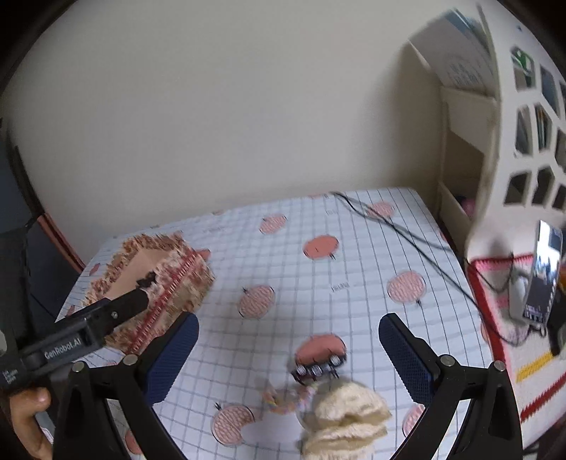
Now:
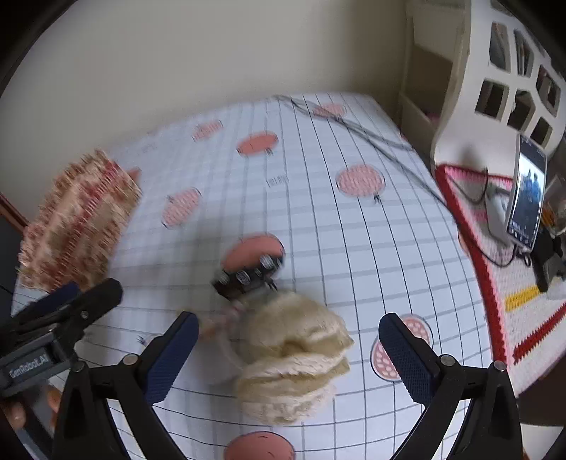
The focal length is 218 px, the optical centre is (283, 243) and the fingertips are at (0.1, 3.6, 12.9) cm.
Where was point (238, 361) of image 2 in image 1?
[308, 428]
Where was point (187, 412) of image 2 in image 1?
out of view
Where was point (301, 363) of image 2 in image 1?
[355, 429]
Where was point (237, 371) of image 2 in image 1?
[307, 435]
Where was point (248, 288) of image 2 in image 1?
[319, 378]
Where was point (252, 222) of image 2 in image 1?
[320, 323]
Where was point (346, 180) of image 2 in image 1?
[395, 287]
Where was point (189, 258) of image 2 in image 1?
[267, 348]
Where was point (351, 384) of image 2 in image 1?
[386, 444]
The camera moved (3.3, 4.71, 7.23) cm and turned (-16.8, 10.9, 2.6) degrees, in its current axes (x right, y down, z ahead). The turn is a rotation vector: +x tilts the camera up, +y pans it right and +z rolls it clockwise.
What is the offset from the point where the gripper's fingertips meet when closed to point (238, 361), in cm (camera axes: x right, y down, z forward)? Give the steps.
Same point in image 1: (308, 428)
Lens distortion: too large to triangulate
Estimated depth ≈ 17.2 cm
Right of the camera ≈ -4.1 cm
Down from the camera ≈ 10.6 cm
From the fingertips = (right, down, depth) - fingertips = (-4.1, 10.6, 17.2) - (0.1, 3.6, 12.9) = (-4.2, 7.0, 4.3) cm
Between the fingers? no
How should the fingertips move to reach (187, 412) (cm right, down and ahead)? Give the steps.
Same point in image 1: out of view, so can't triangulate
Estimated depth ≈ 14.7 cm
Right of the camera ≈ -9.3 cm
Down from the camera ≈ 16.4 cm
From the fingertips = (right, down, depth) - fingertips = (-9.3, 16.4, 14.7) - (0.1, 3.6, 12.9) = (-9.4, 12.8, 1.8) cm
Between the fingers? no
